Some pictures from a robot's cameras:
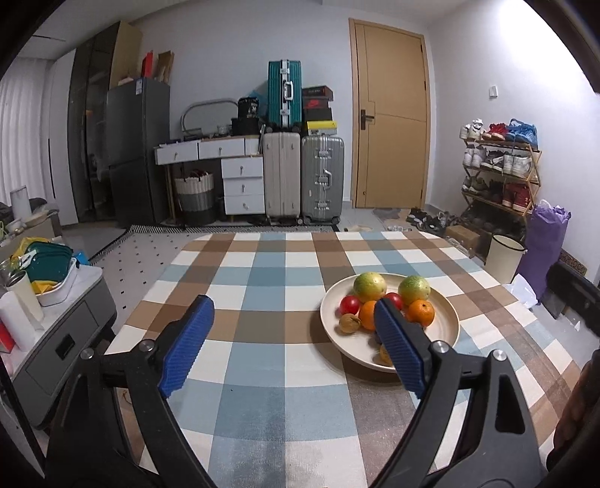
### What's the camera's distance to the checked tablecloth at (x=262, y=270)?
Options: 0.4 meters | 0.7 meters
0.4 meters

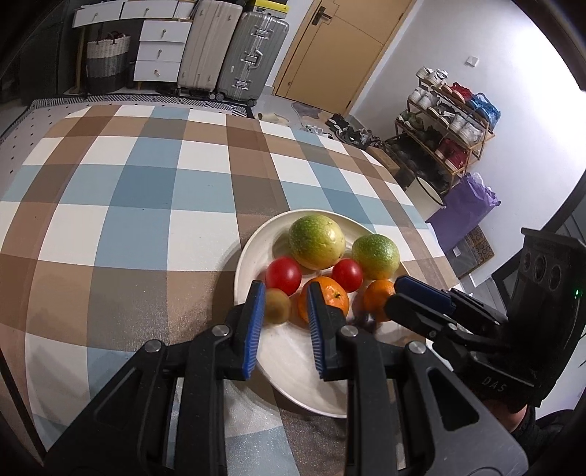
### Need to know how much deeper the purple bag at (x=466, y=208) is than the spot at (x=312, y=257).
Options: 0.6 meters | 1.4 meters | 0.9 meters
0.9 meters

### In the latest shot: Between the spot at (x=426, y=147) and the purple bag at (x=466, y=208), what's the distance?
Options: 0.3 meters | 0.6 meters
0.6 meters

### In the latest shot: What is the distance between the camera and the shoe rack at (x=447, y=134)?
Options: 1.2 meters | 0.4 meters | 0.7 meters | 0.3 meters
1.2 meters

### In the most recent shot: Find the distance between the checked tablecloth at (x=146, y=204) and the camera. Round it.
0.2 meters

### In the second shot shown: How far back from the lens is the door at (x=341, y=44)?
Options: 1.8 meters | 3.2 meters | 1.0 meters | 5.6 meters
1.8 meters

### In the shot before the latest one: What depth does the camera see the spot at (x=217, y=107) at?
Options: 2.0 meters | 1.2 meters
2.0 meters

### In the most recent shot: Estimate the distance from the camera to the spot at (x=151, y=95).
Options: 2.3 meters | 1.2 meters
1.2 meters

